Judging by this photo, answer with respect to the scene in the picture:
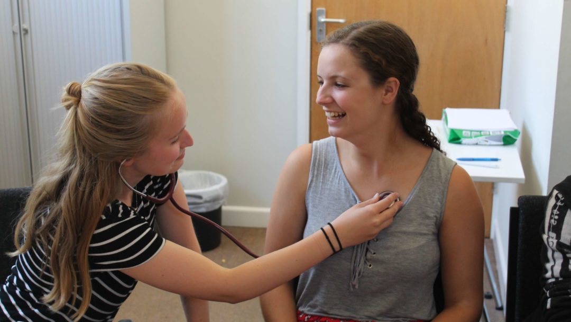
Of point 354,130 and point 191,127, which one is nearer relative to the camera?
point 354,130

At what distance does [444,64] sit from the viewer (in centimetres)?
303

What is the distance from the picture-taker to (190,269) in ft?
3.52

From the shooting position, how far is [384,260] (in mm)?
1242

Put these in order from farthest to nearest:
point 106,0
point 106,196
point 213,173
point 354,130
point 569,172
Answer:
point 213,173
point 106,0
point 569,172
point 354,130
point 106,196

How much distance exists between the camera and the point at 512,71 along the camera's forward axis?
9.31 ft

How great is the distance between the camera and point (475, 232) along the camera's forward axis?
4.07 ft

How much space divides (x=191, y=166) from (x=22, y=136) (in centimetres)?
93

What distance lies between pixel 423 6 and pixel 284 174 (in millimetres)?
1960

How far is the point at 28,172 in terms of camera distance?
113 inches

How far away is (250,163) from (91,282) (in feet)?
7.47

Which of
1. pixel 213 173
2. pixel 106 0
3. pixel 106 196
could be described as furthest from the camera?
pixel 213 173

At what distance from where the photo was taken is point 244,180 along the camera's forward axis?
11.0 feet

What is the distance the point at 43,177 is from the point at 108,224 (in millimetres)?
175

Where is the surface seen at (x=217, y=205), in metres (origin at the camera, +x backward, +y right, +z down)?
(-3.06, -0.35, 0.23)

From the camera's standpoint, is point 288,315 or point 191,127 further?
point 191,127

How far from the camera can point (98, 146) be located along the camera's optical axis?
1.03 metres

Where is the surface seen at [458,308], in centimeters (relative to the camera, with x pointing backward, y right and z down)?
(-125, 36, 31)

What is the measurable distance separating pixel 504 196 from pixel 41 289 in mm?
2195

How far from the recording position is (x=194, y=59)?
3.20 m

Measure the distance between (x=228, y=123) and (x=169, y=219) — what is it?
2.04 m

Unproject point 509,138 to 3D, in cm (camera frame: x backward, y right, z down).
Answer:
(-210, 79, -8)

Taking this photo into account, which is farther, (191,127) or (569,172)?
(191,127)
